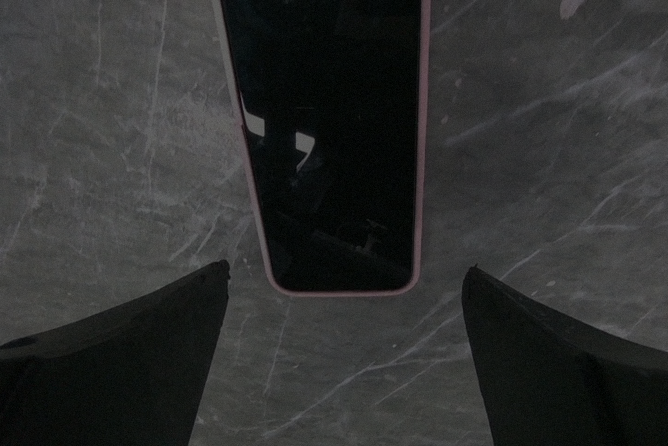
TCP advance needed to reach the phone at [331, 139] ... 51 mm.
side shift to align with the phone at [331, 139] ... Left by 7 mm.
